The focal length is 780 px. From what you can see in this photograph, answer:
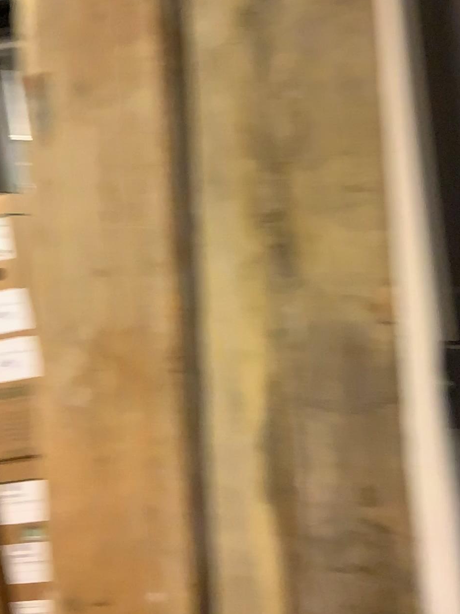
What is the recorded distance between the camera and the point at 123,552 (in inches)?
46.8

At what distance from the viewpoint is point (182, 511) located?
3.65ft

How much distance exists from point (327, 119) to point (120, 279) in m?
0.39

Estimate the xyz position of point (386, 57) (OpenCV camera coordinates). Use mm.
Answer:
(203, -324, 1013)

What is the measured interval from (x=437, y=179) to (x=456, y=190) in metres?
0.04

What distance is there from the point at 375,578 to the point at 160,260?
1.73ft

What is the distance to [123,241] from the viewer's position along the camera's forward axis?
1187 millimetres

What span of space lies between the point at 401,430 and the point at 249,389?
21 cm

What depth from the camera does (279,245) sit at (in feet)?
3.45

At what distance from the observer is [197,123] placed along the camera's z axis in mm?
1104

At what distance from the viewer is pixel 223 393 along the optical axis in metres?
1.07

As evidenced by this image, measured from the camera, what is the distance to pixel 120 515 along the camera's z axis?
119 cm

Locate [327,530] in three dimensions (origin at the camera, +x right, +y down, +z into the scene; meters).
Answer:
(0.13, 0.29, 1.02)

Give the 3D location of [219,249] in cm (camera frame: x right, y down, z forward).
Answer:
(-1, -8, 107)

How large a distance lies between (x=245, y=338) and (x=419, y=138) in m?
0.39

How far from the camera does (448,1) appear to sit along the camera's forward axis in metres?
1.46

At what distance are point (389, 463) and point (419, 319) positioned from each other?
0.20m

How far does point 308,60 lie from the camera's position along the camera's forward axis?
1.06m
